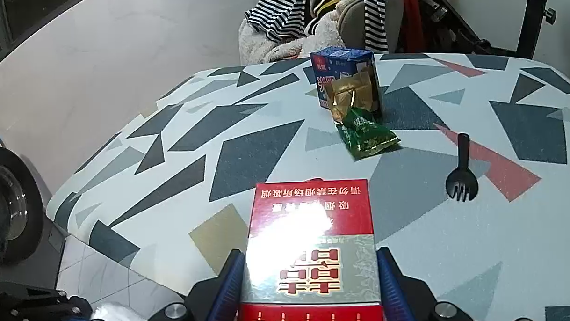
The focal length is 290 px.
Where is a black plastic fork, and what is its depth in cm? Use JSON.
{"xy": [462, 185], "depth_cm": 21.9}
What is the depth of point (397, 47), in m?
0.91
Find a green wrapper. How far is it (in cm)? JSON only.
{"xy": [363, 136], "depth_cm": 28.7}
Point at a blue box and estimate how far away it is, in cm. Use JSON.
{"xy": [332, 62], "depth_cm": 32.8}
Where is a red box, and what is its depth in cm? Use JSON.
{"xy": [311, 310], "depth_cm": 10.2}
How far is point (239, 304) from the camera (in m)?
0.10
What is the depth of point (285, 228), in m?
0.13
